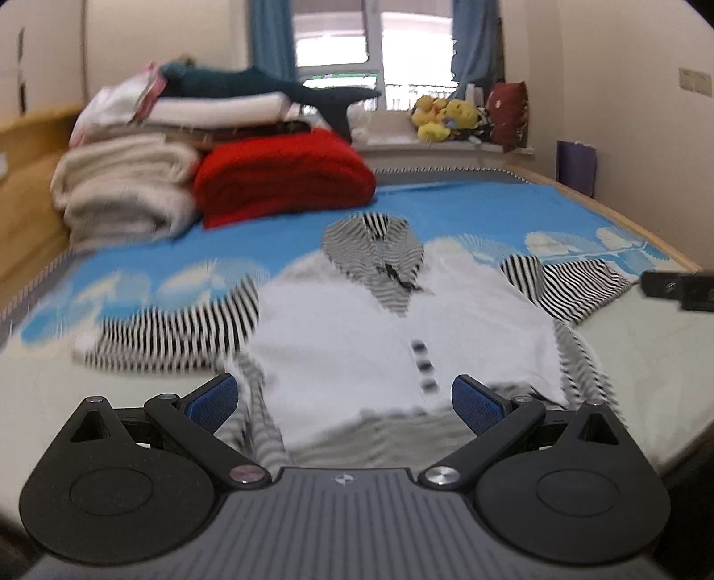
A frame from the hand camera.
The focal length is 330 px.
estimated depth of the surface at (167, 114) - 0.896m.
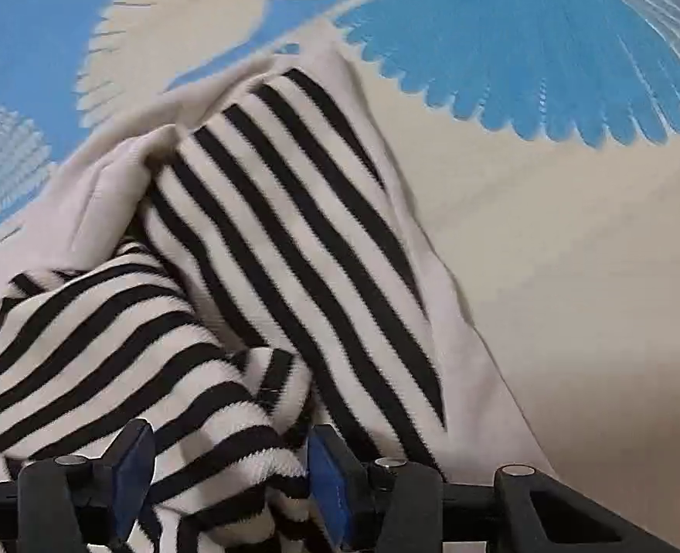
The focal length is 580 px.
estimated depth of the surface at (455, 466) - 0.185m.
